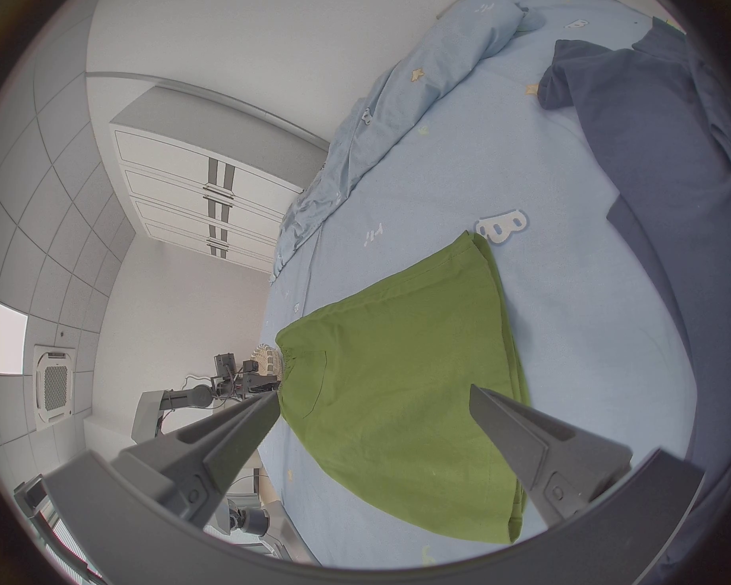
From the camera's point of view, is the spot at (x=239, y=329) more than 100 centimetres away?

yes

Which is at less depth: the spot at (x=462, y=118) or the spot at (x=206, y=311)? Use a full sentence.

Comparing the spot at (x=462, y=118) and the spot at (x=206, y=311), the smaller distance from the camera belongs to the spot at (x=462, y=118).

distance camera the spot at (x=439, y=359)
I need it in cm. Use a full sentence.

The spot at (x=439, y=359) lies at roughly 18.4 centimetres from the camera.

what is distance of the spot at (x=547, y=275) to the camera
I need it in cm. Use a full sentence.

The depth at the spot at (x=547, y=275) is 12.9 centimetres.

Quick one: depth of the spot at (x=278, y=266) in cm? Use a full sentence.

The z-distance from the camera to the spot at (x=278, y=266) is 111.3 centimetres.

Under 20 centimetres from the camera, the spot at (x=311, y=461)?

no

